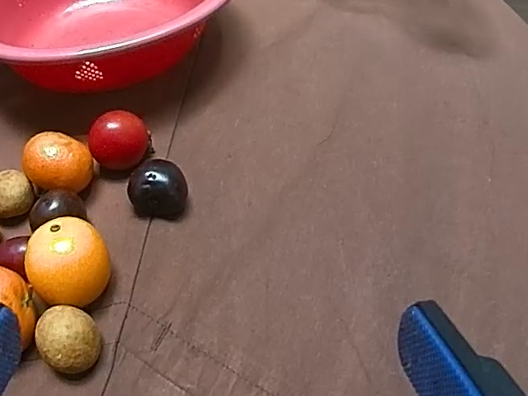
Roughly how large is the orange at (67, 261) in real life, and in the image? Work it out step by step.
True size ≈ 3.7 cm
Edge pixels: (67, 216), (67, 304)
Size in pixels = 304 - 216 = 88 px
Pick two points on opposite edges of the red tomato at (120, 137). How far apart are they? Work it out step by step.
True size ≈ 3.1 cm
Edge pixels: (96, 160), (141, 119)
Size in pixels = √((141 - 96)² + (160 - 119)²) = 61 px
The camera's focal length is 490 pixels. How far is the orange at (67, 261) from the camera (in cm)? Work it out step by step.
Depth = focal length × true size / size in pixels = 490 × 3.7 / 88 = 20.6 cm
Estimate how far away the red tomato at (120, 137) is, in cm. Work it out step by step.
Depth = focal length × true size / size in pixels = 490 × 3.1 / 61 = 24.9 cm
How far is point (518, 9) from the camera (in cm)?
124.0
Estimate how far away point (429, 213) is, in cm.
23.5
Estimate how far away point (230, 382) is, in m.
0.186
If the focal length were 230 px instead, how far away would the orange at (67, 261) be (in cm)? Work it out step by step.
Depth = focal length × true size / size in pixels = 230 × 3.7 / 88 = 9.7 cm
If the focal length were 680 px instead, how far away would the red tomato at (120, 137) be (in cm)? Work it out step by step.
Depth = focal length × true size / size in pixels = 680 × 3.1 / 61 = 34.6 cm
